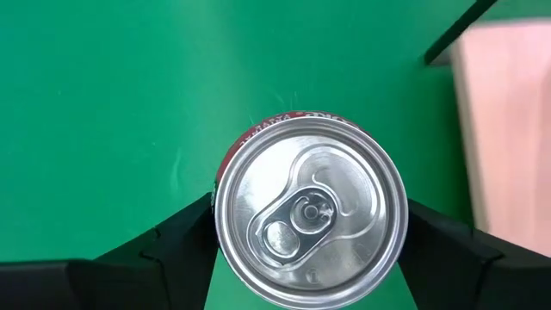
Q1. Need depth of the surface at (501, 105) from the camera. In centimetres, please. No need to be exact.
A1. roughly 18 centimetres

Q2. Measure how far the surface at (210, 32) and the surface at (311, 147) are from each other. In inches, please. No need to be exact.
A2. roughly 8 inches

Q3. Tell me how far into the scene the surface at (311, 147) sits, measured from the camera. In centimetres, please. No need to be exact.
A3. roughly 8 centimetres

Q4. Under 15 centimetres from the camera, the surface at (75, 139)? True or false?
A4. false

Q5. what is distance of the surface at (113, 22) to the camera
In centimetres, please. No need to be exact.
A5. roughly 24 centimetres

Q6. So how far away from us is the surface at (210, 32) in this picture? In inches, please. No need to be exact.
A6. roughly 9 inches

